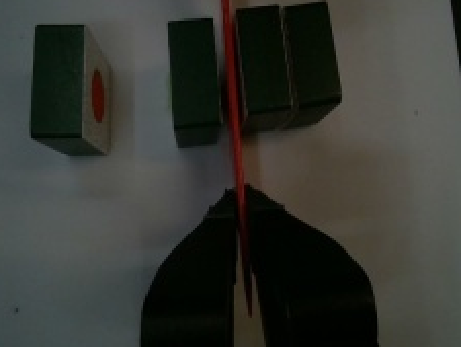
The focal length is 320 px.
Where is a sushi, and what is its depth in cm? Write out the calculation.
Location: (281, 60)
Edge pixels: (241, 62), (284, 57)
Apparent size = √((284 - 241)² + (62 - 57)²) = 43 px
Actual size ≈ 1.6 cm
Depth = focal length × actual size / apparent size = 320 × 1.6 / 43 = 11.9 cm
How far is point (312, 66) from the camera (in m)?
0.120
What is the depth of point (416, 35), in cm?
16.0
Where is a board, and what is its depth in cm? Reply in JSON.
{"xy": [95, 241], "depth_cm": 13.6}
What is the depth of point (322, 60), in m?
0.120
